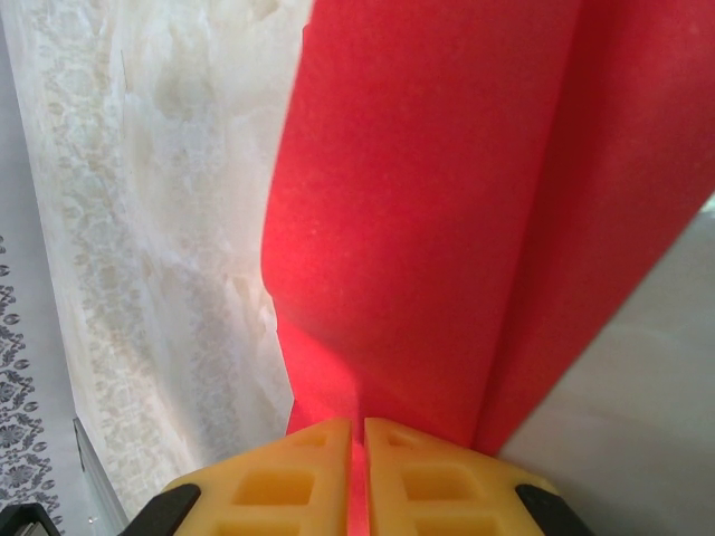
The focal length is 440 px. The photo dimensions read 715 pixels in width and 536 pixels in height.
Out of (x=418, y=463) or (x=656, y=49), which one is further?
(x=418, y=463)

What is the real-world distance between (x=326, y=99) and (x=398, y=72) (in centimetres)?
1.9

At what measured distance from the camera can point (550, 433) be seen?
0.216ft

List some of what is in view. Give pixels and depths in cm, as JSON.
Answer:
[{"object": "paper plane", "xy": [426, 201], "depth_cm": 7.5}]

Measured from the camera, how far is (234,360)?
0.15m

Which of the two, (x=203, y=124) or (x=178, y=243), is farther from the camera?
(x=178, y=243)

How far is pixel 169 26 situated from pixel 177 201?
0.190 ft

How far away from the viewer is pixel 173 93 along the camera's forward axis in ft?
0.49

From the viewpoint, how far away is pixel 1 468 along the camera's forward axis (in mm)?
529

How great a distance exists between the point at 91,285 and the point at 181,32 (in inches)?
9.45

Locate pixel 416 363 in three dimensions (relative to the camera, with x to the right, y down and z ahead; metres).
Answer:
(0.011, 0.017, 0.083)

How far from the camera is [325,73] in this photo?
8.5cm

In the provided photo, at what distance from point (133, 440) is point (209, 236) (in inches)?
8.61

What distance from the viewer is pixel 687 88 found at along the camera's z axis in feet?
0.15

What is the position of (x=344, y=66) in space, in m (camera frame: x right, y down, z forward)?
(-0.002, -0.038, 0.081)

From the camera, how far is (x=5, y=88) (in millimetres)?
442

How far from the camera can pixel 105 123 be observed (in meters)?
0.21

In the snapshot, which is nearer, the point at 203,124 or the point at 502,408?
the point at 502,408
